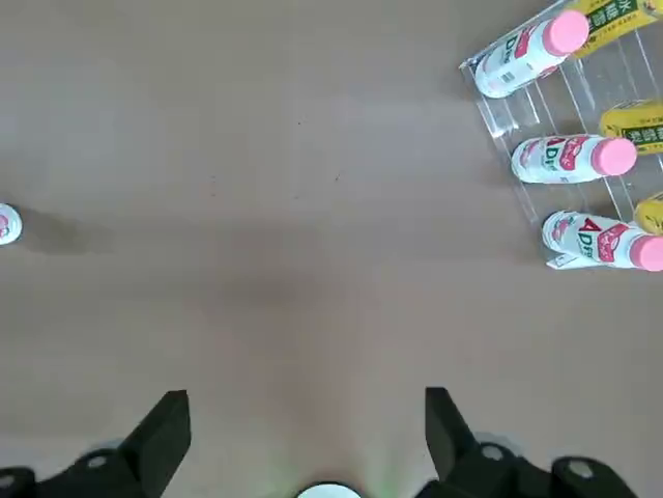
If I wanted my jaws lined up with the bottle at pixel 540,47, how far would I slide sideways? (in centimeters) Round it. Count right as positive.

23

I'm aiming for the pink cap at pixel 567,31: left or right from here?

right

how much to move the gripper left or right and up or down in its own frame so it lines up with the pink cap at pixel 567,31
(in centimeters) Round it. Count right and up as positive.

24, 24

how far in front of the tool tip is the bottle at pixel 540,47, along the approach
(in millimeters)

296

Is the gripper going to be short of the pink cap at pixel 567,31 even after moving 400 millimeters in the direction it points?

no

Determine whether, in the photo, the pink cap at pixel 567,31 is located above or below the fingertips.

above

